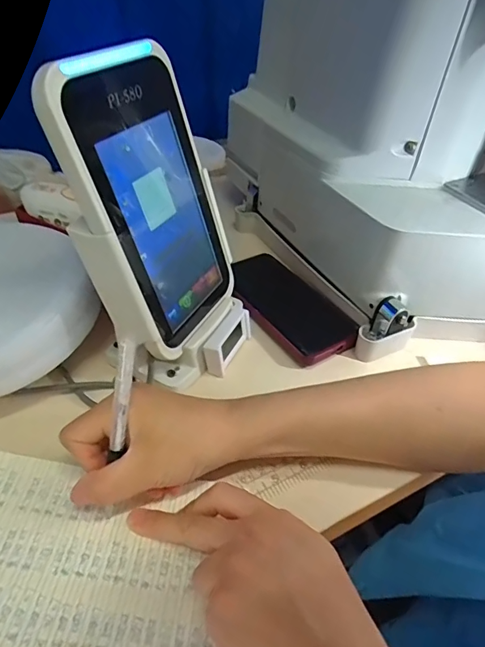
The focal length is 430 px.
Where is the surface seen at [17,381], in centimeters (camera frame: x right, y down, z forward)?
(-17.3, 4.4, 33.3)

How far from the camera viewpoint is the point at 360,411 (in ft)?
1.00

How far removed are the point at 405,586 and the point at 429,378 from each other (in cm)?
29.9

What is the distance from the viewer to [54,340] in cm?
34.1

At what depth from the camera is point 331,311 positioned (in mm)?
465

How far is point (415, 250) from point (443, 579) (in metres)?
0.36

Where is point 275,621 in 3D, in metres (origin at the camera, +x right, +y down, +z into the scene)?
(0.016, 0.147, 0.212)

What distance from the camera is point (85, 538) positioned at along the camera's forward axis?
284 mm

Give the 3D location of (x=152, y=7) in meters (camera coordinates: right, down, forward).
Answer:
(-0.227, -0.800, 1.093)

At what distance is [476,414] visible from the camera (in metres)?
0.30

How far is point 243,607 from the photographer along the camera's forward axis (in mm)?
215

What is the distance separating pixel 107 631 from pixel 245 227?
459mm

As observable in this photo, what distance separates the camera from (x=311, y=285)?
19.00 inches

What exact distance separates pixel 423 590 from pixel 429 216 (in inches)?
15.49

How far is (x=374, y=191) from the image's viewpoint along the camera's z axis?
41.4 cm

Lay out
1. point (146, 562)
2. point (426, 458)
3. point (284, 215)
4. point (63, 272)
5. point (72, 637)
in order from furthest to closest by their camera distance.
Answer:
point (284, 215) > point (63, 272) > point (426, 458) > point (146, 562) > point (72, 637)

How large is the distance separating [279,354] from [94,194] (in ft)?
0.73

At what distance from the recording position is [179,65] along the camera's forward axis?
4.007 feet

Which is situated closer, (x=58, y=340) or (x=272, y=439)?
(x=272, y=439)

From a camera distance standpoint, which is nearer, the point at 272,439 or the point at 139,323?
the point at 272,439

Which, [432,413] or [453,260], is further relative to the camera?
[453,260]

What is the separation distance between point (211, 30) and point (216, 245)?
3.346ft

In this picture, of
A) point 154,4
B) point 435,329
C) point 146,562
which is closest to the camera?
point 146,562
